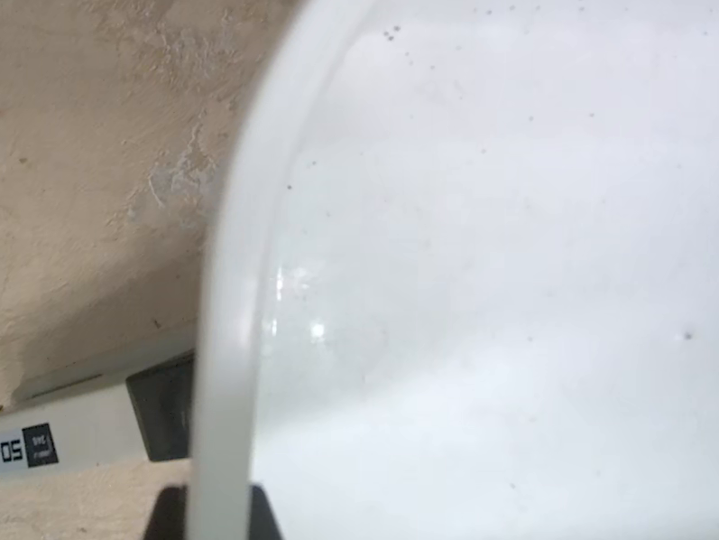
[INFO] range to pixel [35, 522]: 0.254 meters
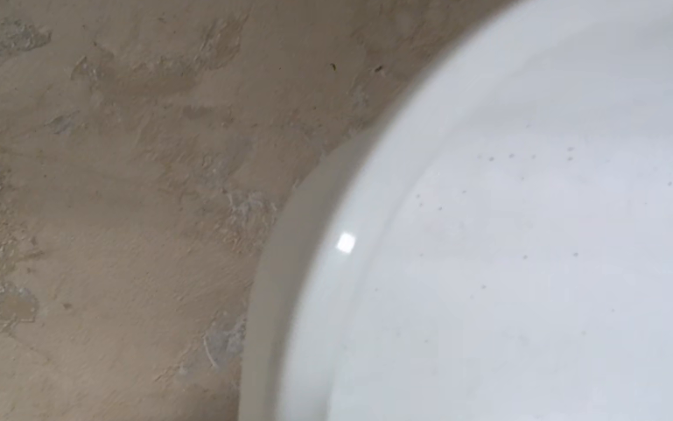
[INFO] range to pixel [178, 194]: 0.234 meters
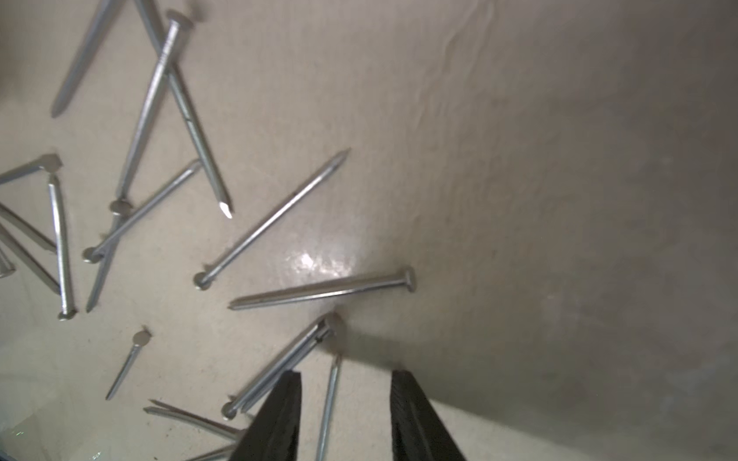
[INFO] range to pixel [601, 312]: 0.078 meters
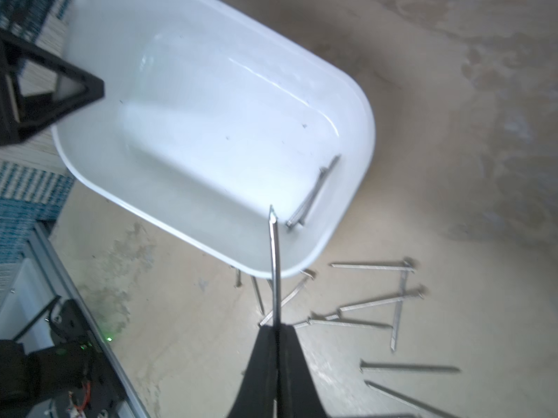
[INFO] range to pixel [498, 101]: 0.199 meters
